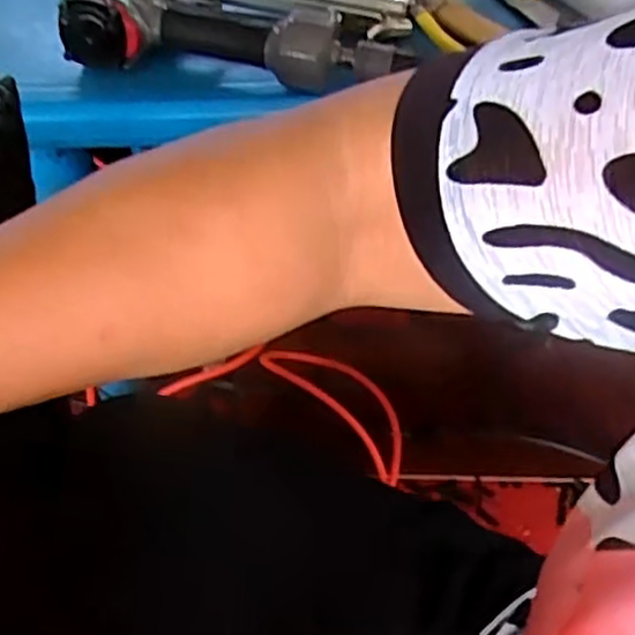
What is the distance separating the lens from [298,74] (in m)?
0.570

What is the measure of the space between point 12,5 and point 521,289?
22.82 inches

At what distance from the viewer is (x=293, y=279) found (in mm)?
254

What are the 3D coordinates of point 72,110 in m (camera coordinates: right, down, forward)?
(-0.178, -0.150, 0.568)

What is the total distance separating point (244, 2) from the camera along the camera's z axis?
0.633 metres

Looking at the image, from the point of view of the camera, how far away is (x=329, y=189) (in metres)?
0.243

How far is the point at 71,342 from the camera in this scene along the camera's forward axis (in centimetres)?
22.8

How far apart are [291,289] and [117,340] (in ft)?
0.188

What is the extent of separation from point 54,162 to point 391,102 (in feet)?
1.373

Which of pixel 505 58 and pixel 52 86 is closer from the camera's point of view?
pixel 505 58

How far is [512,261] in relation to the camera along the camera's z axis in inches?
8.88

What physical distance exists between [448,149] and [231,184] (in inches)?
2.50

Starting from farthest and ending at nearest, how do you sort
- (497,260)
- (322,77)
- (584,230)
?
(322,77), (497,260), (584,230)

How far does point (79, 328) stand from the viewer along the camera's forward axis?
227 millimetres

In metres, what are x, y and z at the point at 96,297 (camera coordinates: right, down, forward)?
(-0.063, -0.006, 0.227)

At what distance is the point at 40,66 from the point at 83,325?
1.397ft

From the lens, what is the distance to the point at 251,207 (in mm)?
238

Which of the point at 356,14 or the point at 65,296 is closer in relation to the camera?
the point at 65,296

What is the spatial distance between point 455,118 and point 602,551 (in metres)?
0.127

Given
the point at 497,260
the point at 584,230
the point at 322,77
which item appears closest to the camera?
the point at 584,230

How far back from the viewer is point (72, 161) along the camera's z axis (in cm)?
59.7

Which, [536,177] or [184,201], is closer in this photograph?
[536,177]

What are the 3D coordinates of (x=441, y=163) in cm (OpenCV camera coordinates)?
(3.4, -4.3, 22.3)
